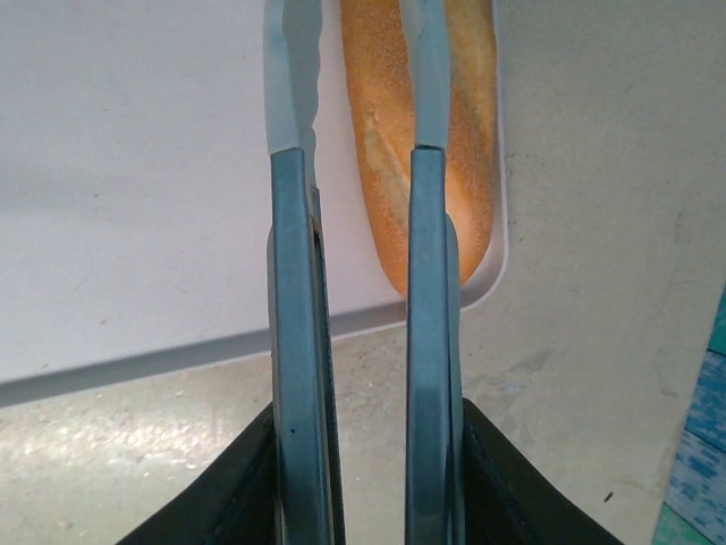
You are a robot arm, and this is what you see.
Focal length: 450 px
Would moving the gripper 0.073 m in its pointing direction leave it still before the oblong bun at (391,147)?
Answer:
Yes.
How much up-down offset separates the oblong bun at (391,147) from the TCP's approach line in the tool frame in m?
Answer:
up by 0.030
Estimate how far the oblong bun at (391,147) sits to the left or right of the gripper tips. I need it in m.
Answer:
right by 0.009
